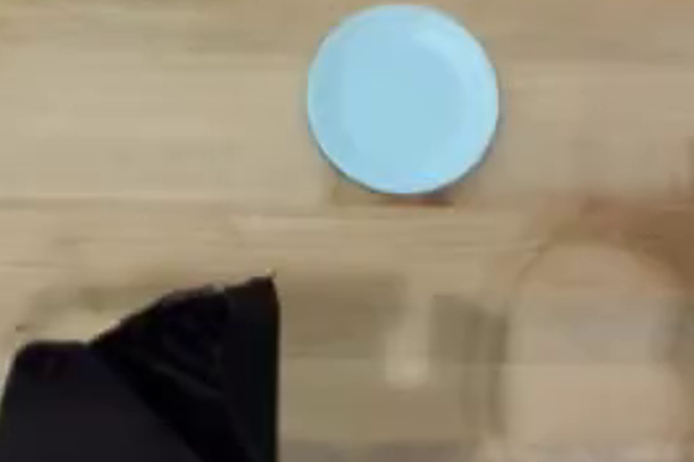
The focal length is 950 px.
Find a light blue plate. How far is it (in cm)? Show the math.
Location: (405, 97)
Endpoints: (309, 100), (497, 100)
Span in pixels = 497 - 309 = 188 px
Physical span ≈ 11.2 cm
Depth = focal length × physical span / span in pixels = 950 × 11.2 / 188 = 56.6 cm
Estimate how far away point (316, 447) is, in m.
0.55
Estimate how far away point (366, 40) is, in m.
0.57
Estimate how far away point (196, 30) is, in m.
0.57
